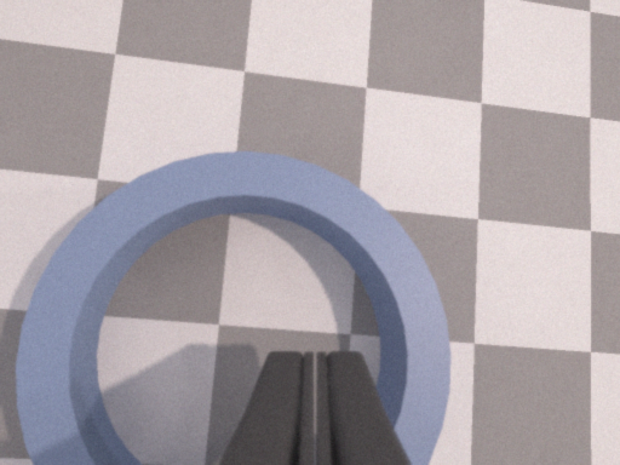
does the tool need to go right to center on the roll of tape at (x=176, y=202)
Nope.
Is the surface at (x=230, y=179) leftwards compared to the claw?
Yep.
Which way must you shift to be aligned with the surface at (x=116, y=413): left or right?
Left.
Q: lateral offset of the surface at (x=500, y=91) from the end effector's fingertips.
2 inches to the right.
